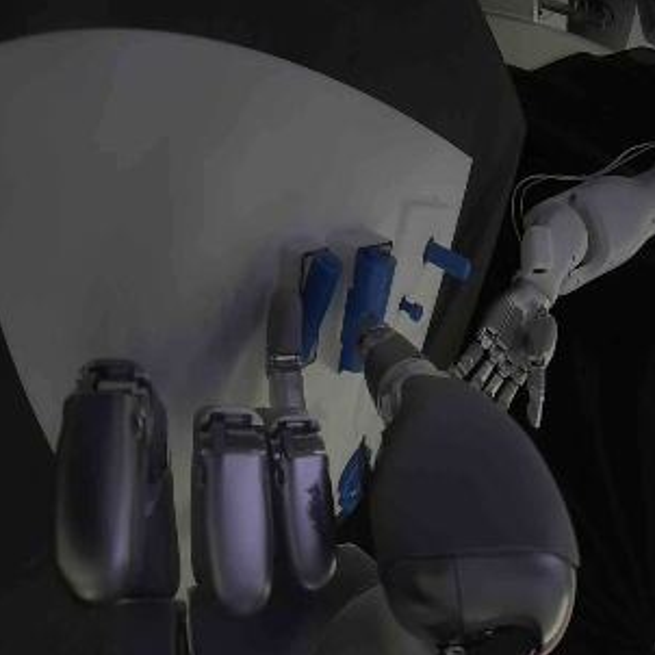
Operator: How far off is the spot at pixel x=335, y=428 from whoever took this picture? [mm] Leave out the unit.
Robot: 259
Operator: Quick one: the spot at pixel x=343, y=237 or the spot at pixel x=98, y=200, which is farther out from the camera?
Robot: spot at pixel x=343, y=237
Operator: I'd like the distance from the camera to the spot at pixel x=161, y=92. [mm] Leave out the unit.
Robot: 76
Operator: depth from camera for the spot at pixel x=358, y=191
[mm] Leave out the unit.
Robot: 171
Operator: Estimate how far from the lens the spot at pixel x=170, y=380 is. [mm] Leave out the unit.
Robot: 113
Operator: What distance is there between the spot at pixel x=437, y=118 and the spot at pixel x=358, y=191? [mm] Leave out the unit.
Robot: 115
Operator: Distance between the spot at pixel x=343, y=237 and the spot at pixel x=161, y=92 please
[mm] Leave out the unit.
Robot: 118
